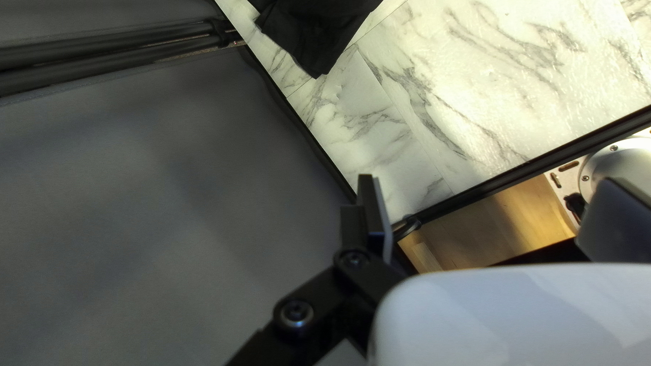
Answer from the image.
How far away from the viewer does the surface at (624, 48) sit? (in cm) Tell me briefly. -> Close to 48 centimetres.
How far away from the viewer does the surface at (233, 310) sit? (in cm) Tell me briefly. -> Close to 43 centimetres.
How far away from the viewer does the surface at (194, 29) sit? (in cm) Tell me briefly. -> Close to 59 centimetres.
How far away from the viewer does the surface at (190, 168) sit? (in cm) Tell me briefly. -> Close to 48 centimetres.
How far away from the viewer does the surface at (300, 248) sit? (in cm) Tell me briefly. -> Close to 56 centimetres.
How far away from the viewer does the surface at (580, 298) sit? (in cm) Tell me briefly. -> Close to 8 centimetres.
